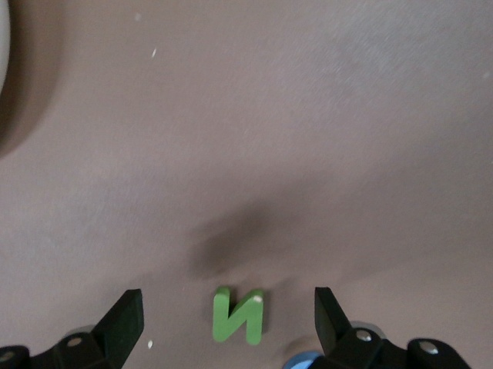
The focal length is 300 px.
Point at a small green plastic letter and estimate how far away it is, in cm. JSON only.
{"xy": [249, 310], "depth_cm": 17.8}
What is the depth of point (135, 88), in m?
0.168
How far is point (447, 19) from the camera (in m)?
0.152
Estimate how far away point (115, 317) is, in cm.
12.1
